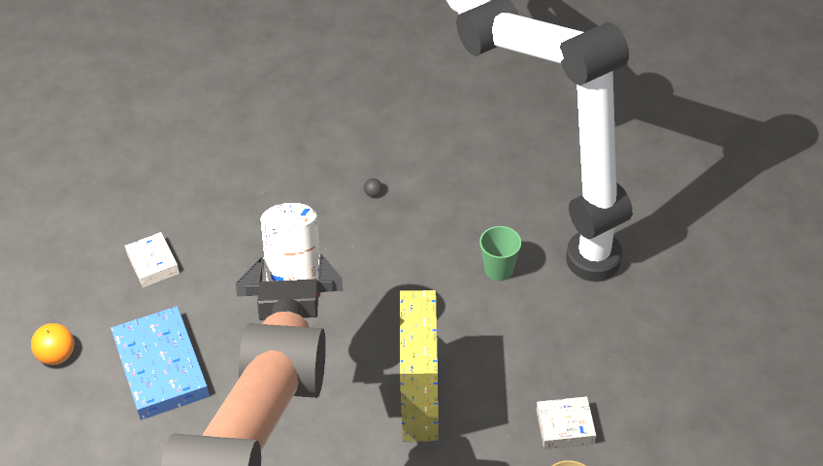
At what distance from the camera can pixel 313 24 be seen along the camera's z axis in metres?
2.871

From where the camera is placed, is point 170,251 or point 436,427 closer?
point 436,427

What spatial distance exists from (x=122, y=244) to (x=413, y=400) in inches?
27.82

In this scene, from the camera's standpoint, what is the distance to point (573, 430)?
2.181 metres

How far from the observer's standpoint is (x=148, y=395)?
87.82 inches

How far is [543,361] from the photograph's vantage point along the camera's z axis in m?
2.301

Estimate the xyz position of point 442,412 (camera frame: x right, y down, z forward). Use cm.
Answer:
(5.1, 30.2, 224.0)

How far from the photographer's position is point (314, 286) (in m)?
1.935

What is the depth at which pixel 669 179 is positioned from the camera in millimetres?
2567

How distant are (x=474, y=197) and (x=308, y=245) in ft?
1.971

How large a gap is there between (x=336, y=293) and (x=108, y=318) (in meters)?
0.409

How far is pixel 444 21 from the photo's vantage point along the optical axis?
9.416ft

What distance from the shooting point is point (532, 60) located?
109.73 inches

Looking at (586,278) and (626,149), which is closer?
(586,278)

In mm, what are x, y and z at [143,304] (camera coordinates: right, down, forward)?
(-484, 129, 2396)

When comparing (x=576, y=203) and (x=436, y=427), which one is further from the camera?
(x=576, y=203)

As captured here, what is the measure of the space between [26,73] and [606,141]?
128.6 centimetres
